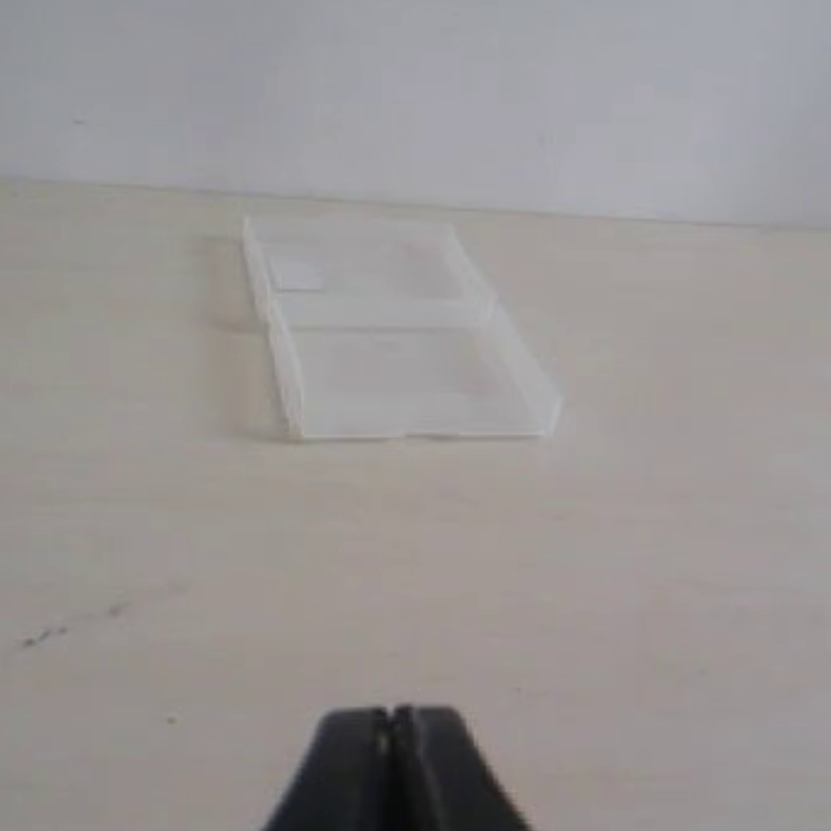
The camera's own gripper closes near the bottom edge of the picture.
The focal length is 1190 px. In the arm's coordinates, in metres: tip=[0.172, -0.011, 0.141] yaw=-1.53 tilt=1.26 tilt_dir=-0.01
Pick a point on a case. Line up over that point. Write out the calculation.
Case: at (389, 363)
Spot straight below the gripper: below the image
Offset right in the image ≈ 0.033 m
Offset up in the image ≈ 0.369 m
Image right, in the arm's axes = (cos(yaw), sin(yaw)) = (cos(-1.53), sin(-1.53)) = (0.041, -0.999)
Image up, in the arm's axes = (-sin(yaw), cos(yaw)) = (0.999, 0.041)
Move = offset right × image right + offset up × image up = 0.033 × (0.041, -0.999) + 0.369 × (0.999, 0.041) = (0.370, -0.018) m
Goal = tip + move = (0.172, -0.011) + (0.370, -0.018) = (0.542, -0.029) m
Length of the move = √(0.370² + (-0.018)²) = 0.370 m
Lined up already (within 0.02 m)? 0.370 ≥ 0.02, so no
